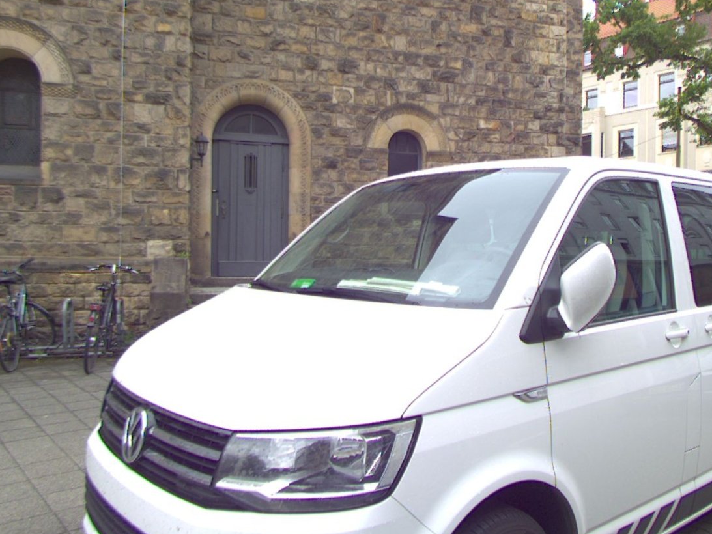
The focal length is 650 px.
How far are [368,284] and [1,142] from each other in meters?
8.27

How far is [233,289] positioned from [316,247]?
0.52 m

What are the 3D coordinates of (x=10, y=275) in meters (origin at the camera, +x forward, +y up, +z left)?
(7.48, -0.09, 3.85)

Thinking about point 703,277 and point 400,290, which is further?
point 703,277

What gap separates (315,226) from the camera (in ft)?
11.5

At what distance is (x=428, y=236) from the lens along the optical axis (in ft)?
12.6

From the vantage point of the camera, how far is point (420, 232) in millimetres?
4087

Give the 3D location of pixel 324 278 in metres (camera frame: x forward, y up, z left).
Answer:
(3.06, -0.05, 0.14)

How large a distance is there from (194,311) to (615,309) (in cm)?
191

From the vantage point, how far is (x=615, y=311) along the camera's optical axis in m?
2.96

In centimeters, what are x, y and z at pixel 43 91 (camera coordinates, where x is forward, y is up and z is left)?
(870, 221, 407)

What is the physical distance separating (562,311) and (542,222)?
1036 mm

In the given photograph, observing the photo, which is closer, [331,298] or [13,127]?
[331,298]

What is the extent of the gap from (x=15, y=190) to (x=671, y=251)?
828 cm

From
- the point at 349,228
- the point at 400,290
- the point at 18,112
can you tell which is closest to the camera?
the point at 400,290

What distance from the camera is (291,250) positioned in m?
3.41

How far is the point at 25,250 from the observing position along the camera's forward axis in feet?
28.5

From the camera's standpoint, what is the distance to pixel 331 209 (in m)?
3.59

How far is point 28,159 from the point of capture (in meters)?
9.05

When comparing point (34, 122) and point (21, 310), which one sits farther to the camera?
point (34, 122)

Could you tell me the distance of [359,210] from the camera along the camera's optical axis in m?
3.64

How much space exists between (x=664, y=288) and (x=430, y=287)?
1.22m

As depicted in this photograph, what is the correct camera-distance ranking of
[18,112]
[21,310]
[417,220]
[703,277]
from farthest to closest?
[18,112], [21,310], [417,220], [703,277]
